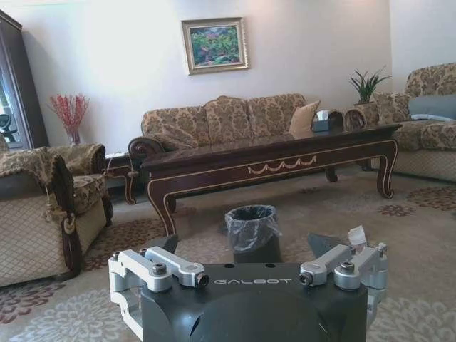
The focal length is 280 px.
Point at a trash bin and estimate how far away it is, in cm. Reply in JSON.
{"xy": [252, 224], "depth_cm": 113.5}
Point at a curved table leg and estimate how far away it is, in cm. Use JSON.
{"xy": [331, 178], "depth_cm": 263.6}
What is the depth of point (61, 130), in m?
3.342
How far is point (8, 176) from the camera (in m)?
1.146
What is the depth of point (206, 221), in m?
2.019
